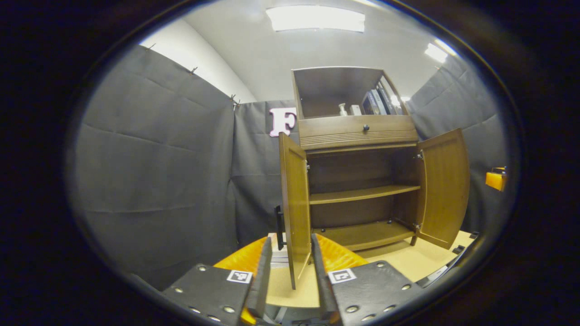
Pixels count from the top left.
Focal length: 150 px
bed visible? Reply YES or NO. NO.
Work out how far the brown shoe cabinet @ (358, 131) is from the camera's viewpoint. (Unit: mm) 598mm.
